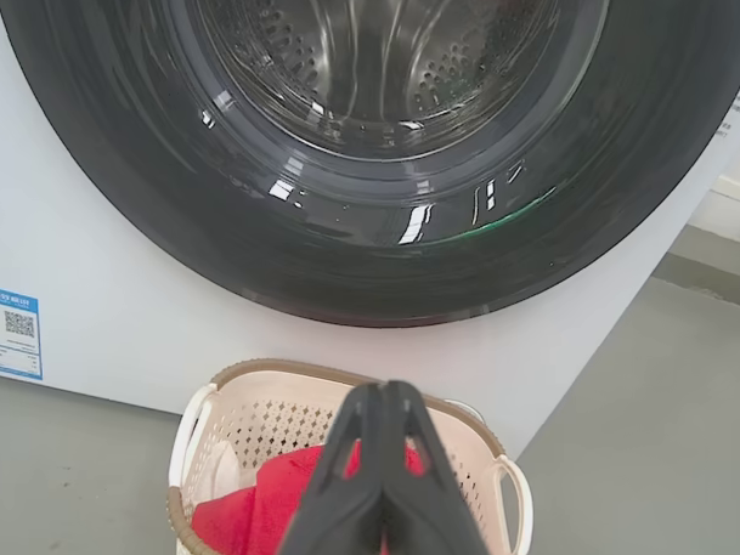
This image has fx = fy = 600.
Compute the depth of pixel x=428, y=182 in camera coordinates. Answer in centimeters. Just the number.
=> 51
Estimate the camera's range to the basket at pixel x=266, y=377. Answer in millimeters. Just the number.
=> 562
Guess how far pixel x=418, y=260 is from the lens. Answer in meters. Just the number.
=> 0.50
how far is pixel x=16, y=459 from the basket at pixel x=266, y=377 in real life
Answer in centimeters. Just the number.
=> 24
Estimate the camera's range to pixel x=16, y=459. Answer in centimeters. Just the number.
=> 53
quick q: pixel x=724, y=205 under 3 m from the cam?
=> yes
